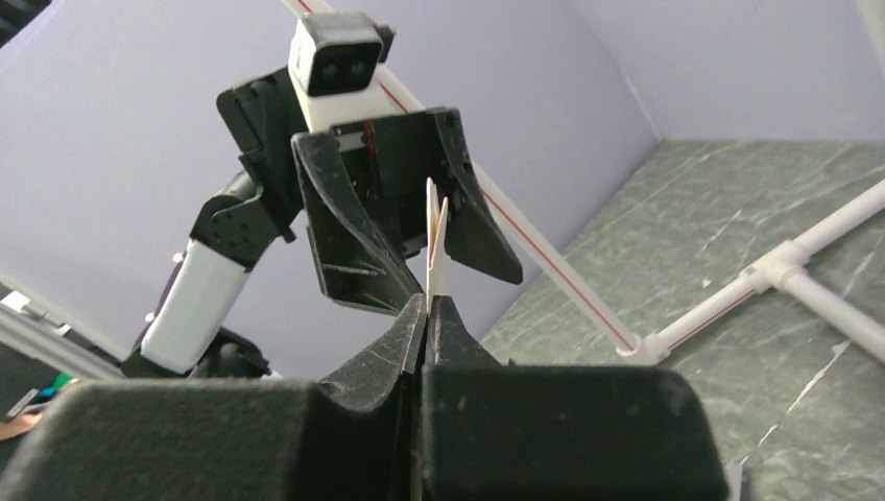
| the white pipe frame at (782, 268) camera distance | 51.2 centimeters |
